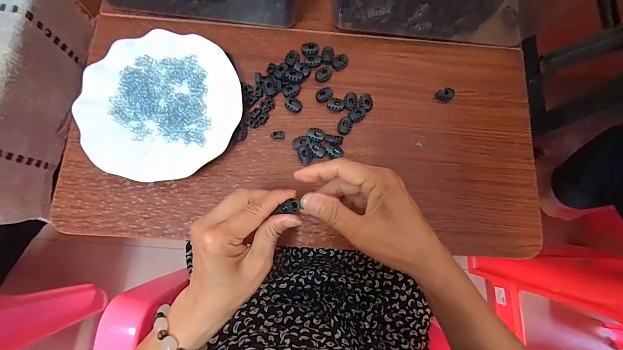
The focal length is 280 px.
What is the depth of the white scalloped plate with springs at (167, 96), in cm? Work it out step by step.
Edges: (71, 108), (243, 108)
Actual size: about 20.7 cm
Size in pixels = 243 - 71 = 172 px
Distance = focal length * actual size / size in pixels = 280 * 20.7 / 172 = 33.7 cm
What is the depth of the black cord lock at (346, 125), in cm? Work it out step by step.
Edges: (345, 116), (345, 135)
Actual size: about 2.4 cm
Size in pixels = 135 - 116 = 19 px
Distance = focal length * actual size / size in pixels = 280 * 2.4 / 19 = 35.4 cm
